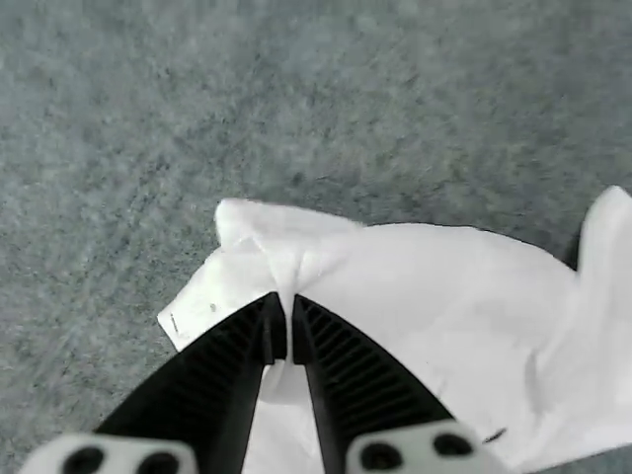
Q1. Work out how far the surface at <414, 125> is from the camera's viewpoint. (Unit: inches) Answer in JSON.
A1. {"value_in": 8}

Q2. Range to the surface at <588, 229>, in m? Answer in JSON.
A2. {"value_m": 0.21}

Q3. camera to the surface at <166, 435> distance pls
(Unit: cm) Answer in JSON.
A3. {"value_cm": 8}

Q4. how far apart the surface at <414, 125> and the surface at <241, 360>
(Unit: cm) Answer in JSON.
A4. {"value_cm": 13}

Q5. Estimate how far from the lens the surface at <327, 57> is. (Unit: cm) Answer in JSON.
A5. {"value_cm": 18}

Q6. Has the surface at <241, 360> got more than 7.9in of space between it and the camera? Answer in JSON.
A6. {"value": false}

